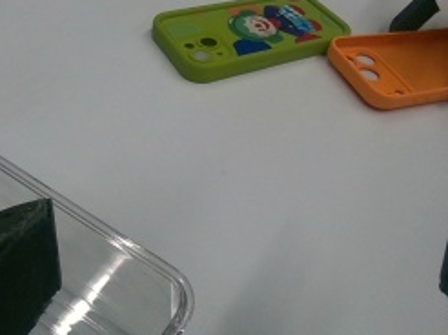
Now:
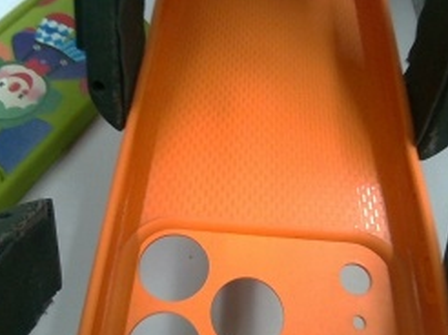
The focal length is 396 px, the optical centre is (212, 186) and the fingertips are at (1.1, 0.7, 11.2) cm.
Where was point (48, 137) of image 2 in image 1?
[268, 51]
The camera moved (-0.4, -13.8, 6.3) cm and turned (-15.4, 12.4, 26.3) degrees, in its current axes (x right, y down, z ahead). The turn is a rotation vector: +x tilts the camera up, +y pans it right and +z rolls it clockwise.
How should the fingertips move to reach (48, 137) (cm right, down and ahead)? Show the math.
Same point in image 1: (268, 51)
Lens distortion: small
With the camera's turn undone = (268, 51) rotated by (15.4, -12.4, -26.3) degrees = (83, -74)
Parallax in y = -74 - 137 = -211 px
Pixels from centre = -74 - 186 = -260 px
Depth = (focal length * move down - pixels from centre * move ahead) / parallax = (396 * (-13.8) - (-260) * 6.3) / (-211) = (-5464.8 - (-1638)) / (-211) = -3826.8 / (-211) = 18.1 cm
Right of the camera = (x - centre x) * depth / focal length = (48 - 212) * 18.1 / 396 = -7.5 cm
Down from the camera = (y - centre y) * depth / focal length = (137 - 186) * 18.1 / 396 = -2.2 cm
From the fingertips = (right, down, depth) - fingertips = (-7.5, -2.2, 18.1) - (1.1, 0.7, 11.2) = (-8.6, -2.9, 6.9) cm
If I closed now, would that point be between the fingertips? no
